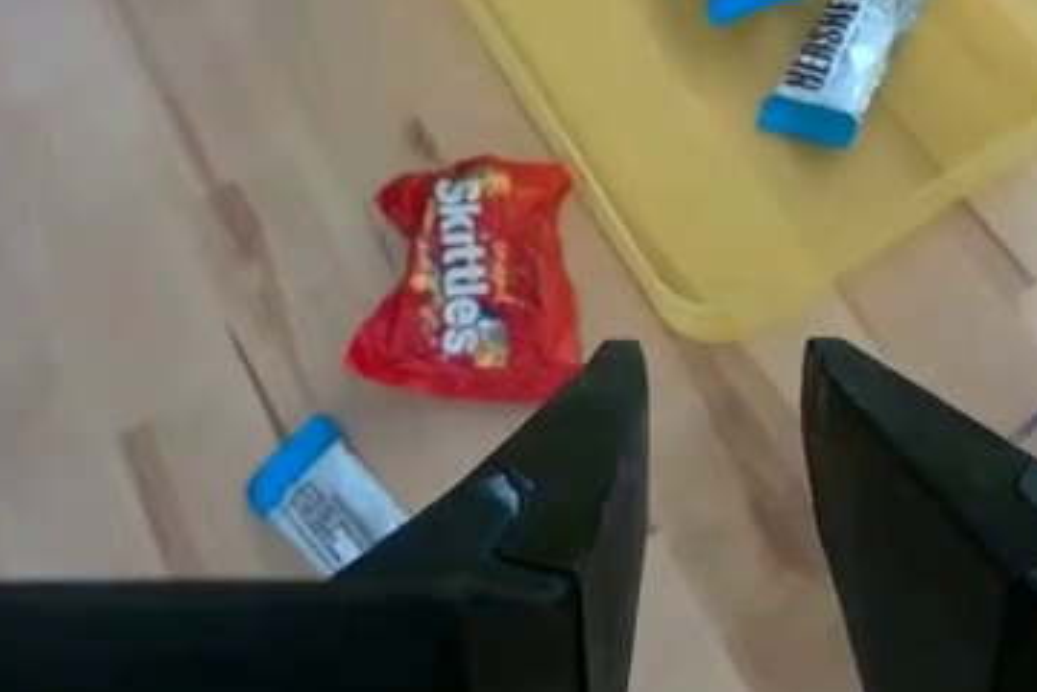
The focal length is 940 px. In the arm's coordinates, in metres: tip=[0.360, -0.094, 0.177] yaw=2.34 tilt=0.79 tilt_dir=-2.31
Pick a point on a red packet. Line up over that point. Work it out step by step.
Red packet: at (462, 281)
Going straight down, the gripper lands at: (736, 553)
Gap right in the image: about -0.082 m
Gap up in the image: about 0.078 m
Image right, in the arm's axes = (cos(yaw), sin(yaw)) = (cos(2.34), sin(2.34)) = (-0.696, 0.718)
Image up, in the arm's axes = (-sin(yaw), cos(yaw)) = (-0.718, -0.696)
Move = gap right * image right + gap up * image up = -0.082 * (-0.696, 0.718) + 0.078 * (-0.718, -0.696) = (0.001, -0.113) m
Target = tip + move = (0.360, -0.094) + (0.001, -0.113) = (0.361, -0.207) m
Length of the move = sqrt(0.001^2 + (-0.113)^2) = 0.113 m
Lined up before moving (within 0.02 m)? 0.113 >= 0.02, so no
